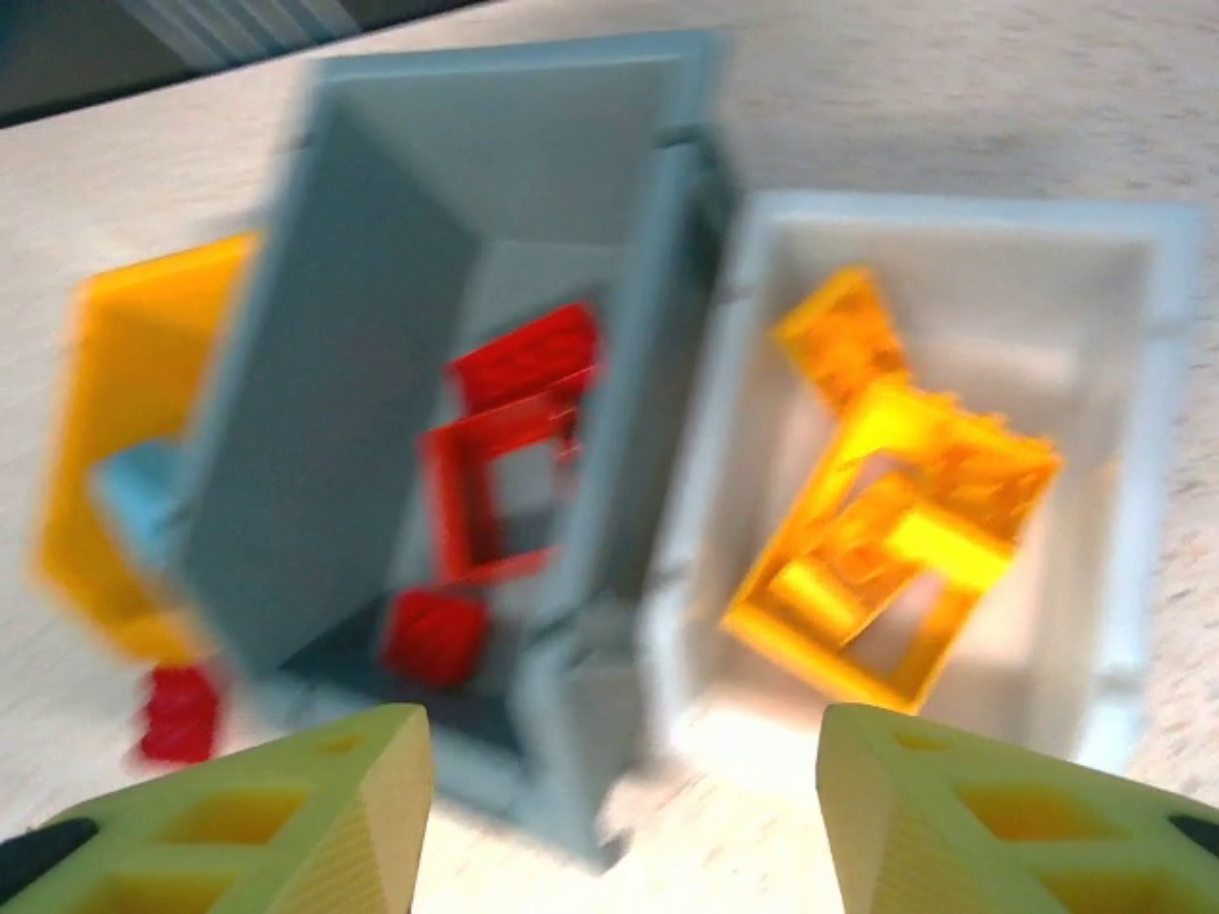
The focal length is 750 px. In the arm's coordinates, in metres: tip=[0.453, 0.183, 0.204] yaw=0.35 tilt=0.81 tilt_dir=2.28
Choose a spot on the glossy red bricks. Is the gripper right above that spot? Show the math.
Glossy red bricks: pixel (503, 486)
Where the gripper would land: (793, 703)
Gap right in the picture ≈ -0.124 m
Gap up in the picture ≈ 0.090 m
Picture right, in the arm's axes = (cos(yaw), sin(yaw)) = (cos(0.35), sin(0.35)) = (0.939, 0.343)
Picture up, in the arm's axes = (-sin(yaw), cos(yaw)) = (-0.343, 0.939)
Move = gap right * picture right + gap up * picture up = -0.124 * (0.939, 0.343) + 0.090 * (-0.343, 0.939) = (-0.147, 0.042) m
New position = tip + move = (0.453, 0.183) + (-0.147, 0.042) = (0.306, 0.225) m
Distance to move = sqrt((-0.147)^2 + 0.042^2) = 0.153 m
Lined up (within 0.02 m)? 0.153 >= 0.02, so no
